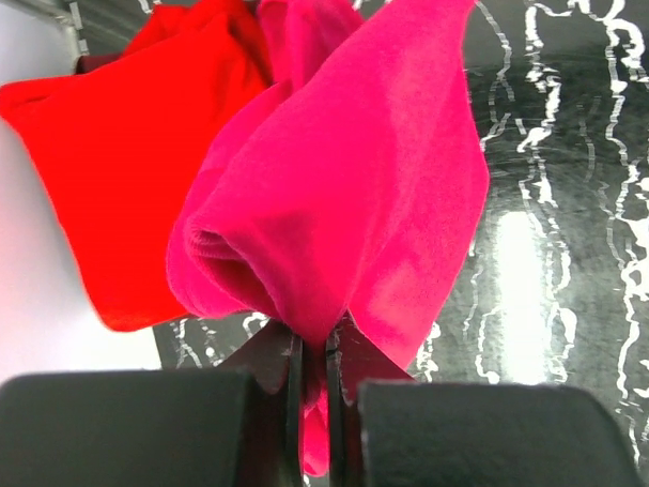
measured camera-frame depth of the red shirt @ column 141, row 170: 27cm
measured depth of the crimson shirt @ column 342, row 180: 13cm
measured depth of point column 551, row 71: 28cm
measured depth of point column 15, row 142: 32cm
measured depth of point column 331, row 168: 12cm
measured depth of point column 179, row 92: 25cm
